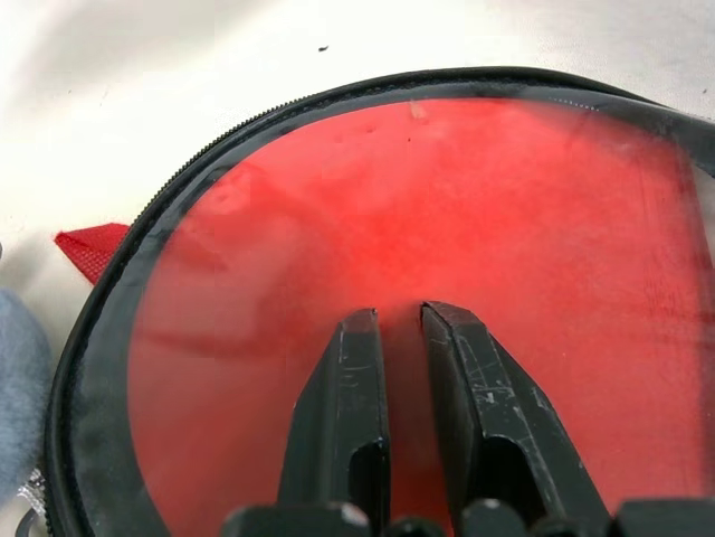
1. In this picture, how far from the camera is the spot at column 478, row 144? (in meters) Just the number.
0.129
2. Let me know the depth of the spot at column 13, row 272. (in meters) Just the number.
0.139
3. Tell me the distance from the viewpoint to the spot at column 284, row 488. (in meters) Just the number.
0.057
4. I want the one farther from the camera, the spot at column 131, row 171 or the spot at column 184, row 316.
spot at column 131, row 171
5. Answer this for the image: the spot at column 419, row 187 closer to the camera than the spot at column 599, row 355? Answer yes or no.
no
